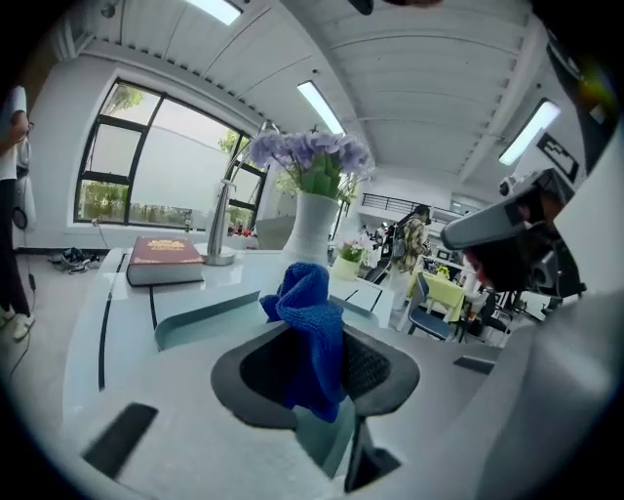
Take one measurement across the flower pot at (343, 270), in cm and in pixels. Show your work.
Real size ≈ 9.9 cm
Opposite edges: (333, 265), (356, 273)
Size in pixels = √((356 − 333)² + (273 − 265)²) = 24 px
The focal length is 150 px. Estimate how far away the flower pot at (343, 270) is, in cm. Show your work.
Distance = focal length × real size ÷ size in pixels = 150 × 9.9 ÷ 24 = 61.9 cm
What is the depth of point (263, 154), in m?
0.146
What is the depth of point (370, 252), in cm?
55.3
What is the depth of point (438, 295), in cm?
155.2
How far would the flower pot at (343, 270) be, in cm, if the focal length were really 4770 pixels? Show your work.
Distance = focal length × real size ÷ size in pixels = 4770 × 9.9 ÷ 24 = 1967.6 cm
